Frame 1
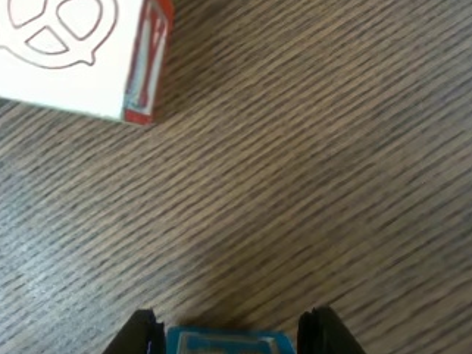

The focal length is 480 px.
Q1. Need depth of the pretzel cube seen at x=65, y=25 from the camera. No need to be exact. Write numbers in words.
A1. Nine centimetres.

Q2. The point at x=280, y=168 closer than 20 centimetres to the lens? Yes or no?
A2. Yes.

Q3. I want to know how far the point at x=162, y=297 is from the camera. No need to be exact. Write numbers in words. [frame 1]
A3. Twelve centimetres.

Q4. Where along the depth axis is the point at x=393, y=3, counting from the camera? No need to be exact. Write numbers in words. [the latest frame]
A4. Twelve centimetres.

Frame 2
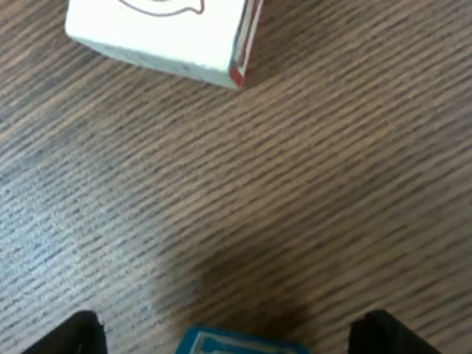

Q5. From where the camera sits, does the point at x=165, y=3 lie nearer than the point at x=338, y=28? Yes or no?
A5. Yes.

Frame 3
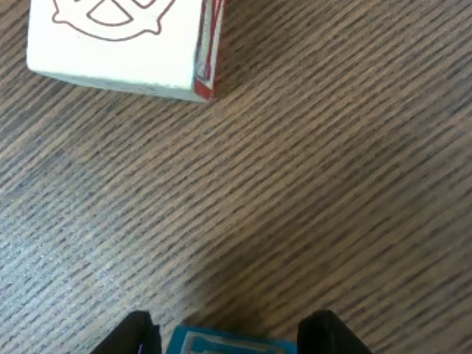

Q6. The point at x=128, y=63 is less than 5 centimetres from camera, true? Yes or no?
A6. No.

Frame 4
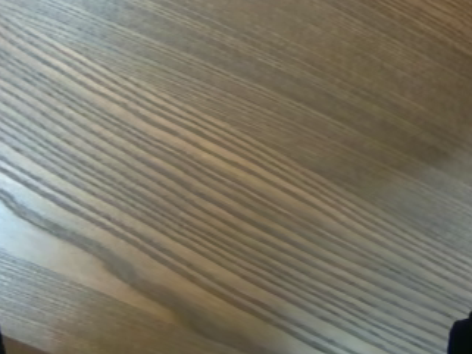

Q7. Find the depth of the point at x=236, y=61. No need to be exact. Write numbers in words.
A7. Thirty-two centimetres.

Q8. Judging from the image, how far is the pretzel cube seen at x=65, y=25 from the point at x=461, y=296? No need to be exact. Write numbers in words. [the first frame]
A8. Eleven centimetres.

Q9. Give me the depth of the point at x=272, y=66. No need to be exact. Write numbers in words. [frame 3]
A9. Eleven centimetres.

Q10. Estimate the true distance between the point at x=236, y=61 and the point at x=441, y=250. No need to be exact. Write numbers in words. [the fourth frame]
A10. Twenty centimetres.

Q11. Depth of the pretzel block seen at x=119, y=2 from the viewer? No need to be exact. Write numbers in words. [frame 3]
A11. Eight centimetres.

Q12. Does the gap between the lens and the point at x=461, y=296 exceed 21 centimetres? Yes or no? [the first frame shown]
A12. No.

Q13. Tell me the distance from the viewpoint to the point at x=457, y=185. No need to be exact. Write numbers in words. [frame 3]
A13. Eleven centimetres.

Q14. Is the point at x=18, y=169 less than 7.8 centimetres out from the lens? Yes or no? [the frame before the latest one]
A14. No.

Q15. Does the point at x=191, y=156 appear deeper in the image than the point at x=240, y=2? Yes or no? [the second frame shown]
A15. Yes.

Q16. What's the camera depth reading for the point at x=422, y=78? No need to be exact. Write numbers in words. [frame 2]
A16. Eleven centimetres.

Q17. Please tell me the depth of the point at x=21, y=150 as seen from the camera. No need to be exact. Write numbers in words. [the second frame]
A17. Twelve centimetres.

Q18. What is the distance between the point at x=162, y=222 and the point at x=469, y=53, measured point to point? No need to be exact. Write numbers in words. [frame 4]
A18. Twenty-four centimetres.

